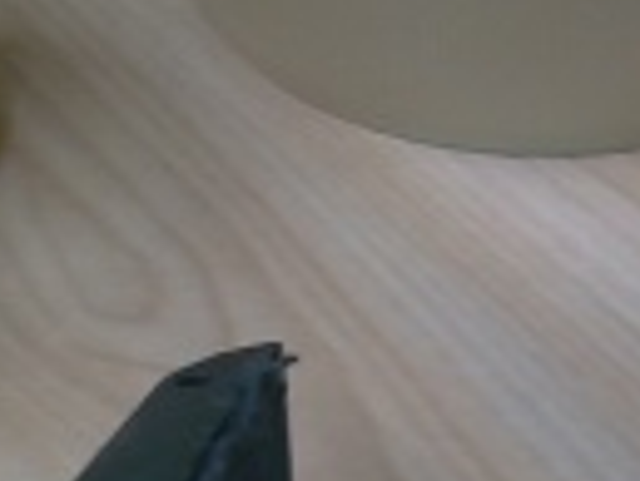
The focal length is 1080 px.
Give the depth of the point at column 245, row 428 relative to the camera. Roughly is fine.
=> 83 millimeters
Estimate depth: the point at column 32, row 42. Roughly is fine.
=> 185 millimeters
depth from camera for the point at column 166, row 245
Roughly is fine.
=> 155 millimeters
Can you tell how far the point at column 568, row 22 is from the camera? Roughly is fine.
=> 129 millimeters
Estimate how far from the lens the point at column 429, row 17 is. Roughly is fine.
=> 134 millimeters
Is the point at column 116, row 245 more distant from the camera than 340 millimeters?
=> No
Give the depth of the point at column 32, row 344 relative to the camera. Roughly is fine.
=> 149 millimeters
